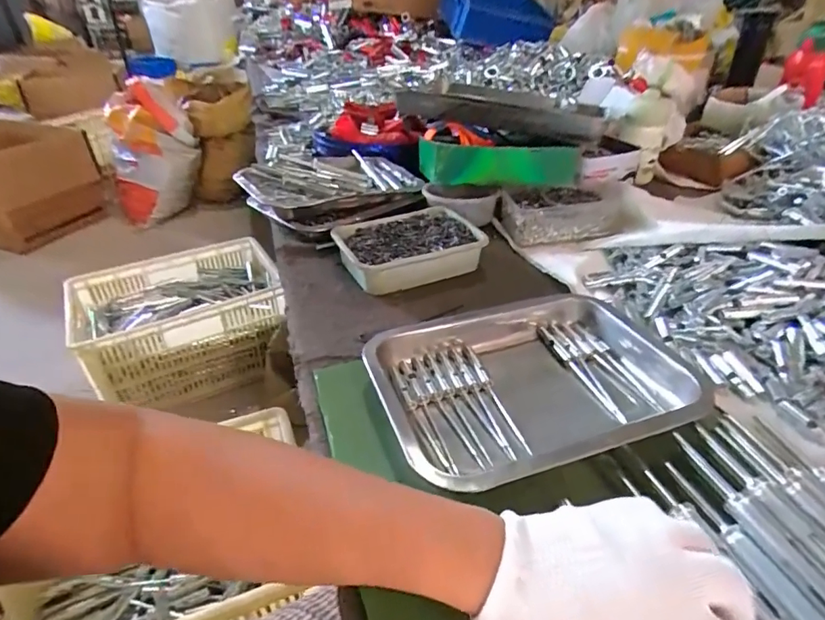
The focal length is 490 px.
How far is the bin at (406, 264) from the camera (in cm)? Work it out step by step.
Edge pixels: (343, 264), (485, 235)
Actual size ~ 19.0 cm
Apparent size = sqrt((485 - 343)**2 + (264 - 235)**2) = 145 px
Depth = focal length * actual size / apparent size = 490 * 19.0 / 145 = 64.2 cm
